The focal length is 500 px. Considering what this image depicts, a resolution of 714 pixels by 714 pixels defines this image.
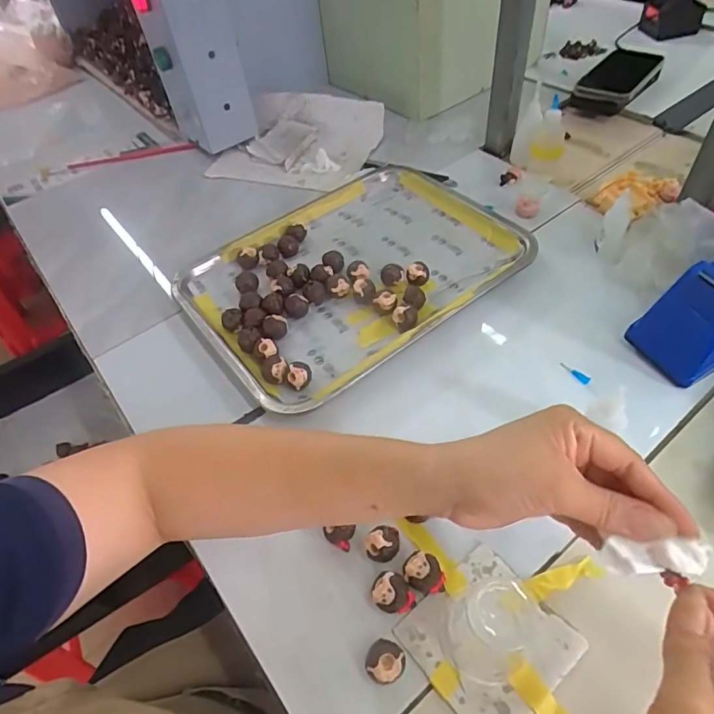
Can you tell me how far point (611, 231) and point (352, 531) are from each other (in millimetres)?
429

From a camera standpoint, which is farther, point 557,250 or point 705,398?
point 557,250

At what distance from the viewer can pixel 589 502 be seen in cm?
25.4

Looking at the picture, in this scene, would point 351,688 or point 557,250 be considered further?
point 557,250

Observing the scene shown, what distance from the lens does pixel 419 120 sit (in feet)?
2.66

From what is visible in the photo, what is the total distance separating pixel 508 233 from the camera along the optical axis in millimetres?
588

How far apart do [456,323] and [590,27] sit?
0.99 metres

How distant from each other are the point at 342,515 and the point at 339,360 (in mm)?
211

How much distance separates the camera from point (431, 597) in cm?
34.8

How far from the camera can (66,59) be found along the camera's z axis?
1.08 meters

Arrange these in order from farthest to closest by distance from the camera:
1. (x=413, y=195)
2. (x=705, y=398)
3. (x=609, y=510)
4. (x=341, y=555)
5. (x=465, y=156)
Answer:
1. (x=465, y=156)
2. (x=413, y=195)
3. (x=705, y=398)
4. (x=341, y=555)
5. (x=609, y=510)

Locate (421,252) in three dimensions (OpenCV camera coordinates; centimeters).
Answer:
(7.6, -12.2, 58.2)

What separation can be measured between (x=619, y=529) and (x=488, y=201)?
0.49 metres

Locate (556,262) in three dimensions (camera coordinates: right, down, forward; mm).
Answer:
(225, -107, 562)

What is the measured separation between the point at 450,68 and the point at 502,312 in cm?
50.8

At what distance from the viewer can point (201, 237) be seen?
2.492ft

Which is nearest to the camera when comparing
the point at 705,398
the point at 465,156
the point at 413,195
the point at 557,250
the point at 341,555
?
the point at 341,555

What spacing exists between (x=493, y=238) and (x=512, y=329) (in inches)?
5.85

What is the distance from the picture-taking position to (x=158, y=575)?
0.65 meters

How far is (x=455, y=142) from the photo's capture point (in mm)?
750

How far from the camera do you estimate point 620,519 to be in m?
0.25

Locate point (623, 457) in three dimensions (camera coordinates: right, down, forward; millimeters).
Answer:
(143, 54, 267)

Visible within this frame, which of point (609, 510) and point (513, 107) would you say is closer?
point (609, 510)
